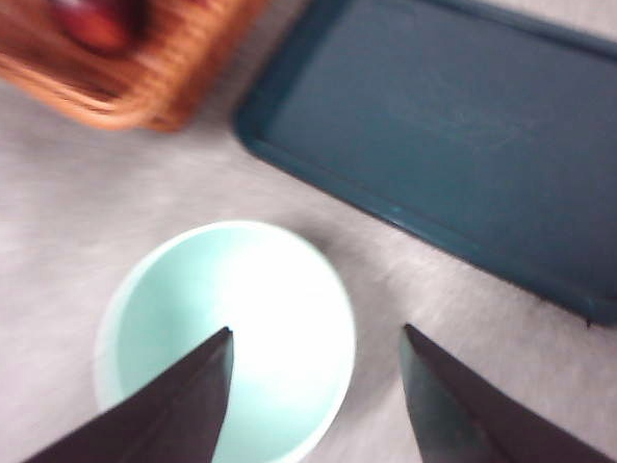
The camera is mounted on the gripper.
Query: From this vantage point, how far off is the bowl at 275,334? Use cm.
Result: It's 26.5 cm away.
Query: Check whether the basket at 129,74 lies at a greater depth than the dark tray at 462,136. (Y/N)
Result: Y
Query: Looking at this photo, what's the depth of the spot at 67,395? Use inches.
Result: It's 10.9 in away.
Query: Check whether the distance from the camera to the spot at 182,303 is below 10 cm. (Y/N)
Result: N
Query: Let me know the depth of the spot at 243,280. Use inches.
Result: The depth is 10.8 in.
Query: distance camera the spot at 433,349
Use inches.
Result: It's roughly 4.1 in from the lens.
